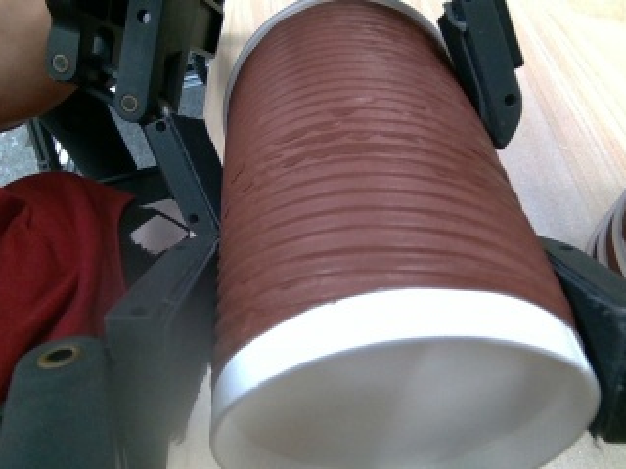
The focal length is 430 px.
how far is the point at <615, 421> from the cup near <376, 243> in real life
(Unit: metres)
0.049 metres
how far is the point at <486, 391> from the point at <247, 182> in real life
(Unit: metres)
0.053 metres
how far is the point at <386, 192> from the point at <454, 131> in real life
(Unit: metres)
0.026 metres
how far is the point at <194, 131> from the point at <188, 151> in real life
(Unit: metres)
0.008 metres
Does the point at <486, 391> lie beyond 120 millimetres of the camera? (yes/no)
no
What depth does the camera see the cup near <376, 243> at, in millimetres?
58 millimetres
